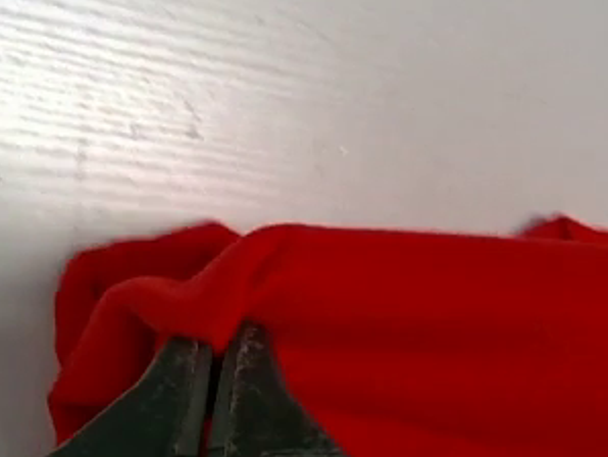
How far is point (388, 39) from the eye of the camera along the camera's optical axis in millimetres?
267

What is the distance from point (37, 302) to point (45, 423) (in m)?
0.036

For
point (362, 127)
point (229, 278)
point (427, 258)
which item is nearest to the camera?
point (229, 278)

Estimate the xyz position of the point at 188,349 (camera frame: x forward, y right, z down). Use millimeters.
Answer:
(123, -18, 19)

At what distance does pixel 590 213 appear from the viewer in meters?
0.306

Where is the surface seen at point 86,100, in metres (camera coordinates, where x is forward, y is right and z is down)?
(0.229, -0.063, -0.037)

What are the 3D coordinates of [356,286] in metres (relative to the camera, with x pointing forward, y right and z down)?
(0.165, 0.010, 0.012)

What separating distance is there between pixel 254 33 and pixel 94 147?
2.40 inches

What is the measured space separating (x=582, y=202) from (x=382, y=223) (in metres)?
0.084

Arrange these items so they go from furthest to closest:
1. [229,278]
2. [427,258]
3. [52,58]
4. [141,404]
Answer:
[52,58] → [427,258] → [229,278] → [141,404]

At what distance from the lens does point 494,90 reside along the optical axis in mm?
286

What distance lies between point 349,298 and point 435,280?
20mm

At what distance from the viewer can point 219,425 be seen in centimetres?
9.3

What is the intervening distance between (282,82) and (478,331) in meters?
0.111

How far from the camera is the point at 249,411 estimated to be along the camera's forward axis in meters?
0.097

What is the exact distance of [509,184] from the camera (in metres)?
0.290

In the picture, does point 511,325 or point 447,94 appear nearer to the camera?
point 511,325

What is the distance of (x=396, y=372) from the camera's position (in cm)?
18.1

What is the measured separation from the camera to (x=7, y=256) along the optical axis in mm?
223

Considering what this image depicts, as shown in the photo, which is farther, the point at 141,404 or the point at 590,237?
the point at 590,237

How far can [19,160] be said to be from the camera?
0.731 ft

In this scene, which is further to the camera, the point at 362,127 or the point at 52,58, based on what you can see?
the point at 362,127
